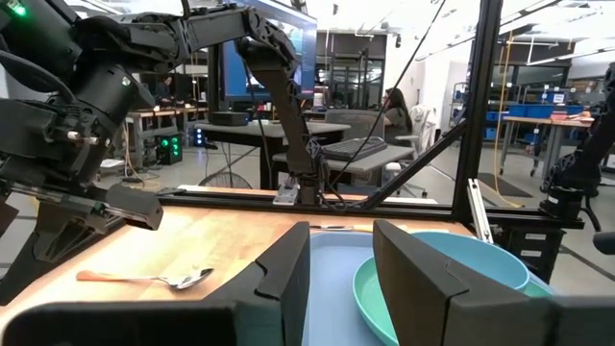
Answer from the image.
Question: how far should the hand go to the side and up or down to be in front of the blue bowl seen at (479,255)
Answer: Move the gripper 0.222 m right and 0.192 m down.

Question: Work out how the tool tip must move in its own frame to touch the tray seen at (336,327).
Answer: The hand-frame displacement from the fingertips to the tray seen at (336,327) is 0.022 m right, 0.248 m down and 0.197 m forward.

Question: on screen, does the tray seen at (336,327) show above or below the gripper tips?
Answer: In the image, the tray seen at (336,327) is below the gripper tips.

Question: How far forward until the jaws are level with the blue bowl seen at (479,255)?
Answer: Approximately 0.268 m.

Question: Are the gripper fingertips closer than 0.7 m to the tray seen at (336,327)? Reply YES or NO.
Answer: YES

